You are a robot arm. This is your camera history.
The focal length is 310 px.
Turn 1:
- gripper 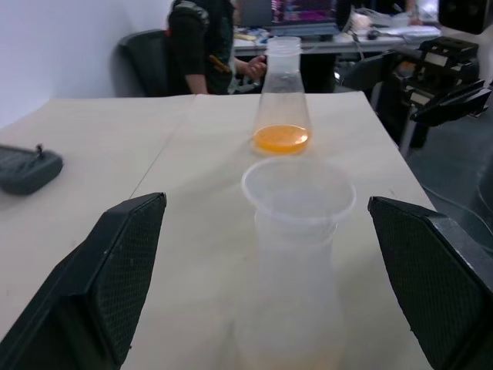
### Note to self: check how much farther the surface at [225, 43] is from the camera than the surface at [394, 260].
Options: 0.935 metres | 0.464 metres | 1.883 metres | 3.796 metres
0.935 metres

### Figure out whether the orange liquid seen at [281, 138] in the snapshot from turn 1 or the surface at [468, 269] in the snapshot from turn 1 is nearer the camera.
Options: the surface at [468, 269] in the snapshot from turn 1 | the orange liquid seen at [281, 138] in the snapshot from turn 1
the surface at [468, 269] in the snapshot from turn 1

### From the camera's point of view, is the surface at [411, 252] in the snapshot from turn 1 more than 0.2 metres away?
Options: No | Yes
No

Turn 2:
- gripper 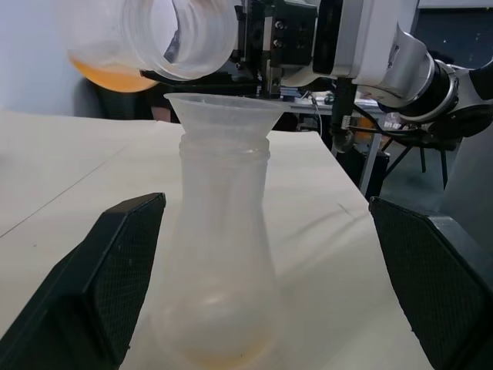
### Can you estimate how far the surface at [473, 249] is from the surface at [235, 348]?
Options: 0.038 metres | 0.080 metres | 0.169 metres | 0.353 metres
0.169 metres

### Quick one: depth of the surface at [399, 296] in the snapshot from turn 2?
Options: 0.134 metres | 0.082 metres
0.082 metres

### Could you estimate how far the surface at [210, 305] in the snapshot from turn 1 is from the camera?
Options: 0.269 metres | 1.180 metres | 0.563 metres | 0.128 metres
0.269 metres

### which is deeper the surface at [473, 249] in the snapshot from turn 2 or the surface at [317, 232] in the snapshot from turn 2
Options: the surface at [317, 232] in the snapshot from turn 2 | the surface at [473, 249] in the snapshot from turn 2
the surface at [317, 232] in the snapshot from turn 2

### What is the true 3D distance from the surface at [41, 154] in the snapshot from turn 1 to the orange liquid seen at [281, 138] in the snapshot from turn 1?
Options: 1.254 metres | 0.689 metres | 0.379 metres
0.379 metres

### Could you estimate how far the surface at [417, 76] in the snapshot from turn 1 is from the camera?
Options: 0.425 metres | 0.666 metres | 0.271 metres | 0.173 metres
0.271 metres

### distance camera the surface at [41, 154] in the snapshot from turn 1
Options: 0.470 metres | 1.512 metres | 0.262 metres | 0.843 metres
0.470 metres

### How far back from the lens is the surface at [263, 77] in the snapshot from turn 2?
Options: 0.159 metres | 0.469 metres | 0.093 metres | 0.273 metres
0.159 metres

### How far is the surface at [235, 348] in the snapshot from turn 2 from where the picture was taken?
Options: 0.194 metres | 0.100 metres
0.194 metres

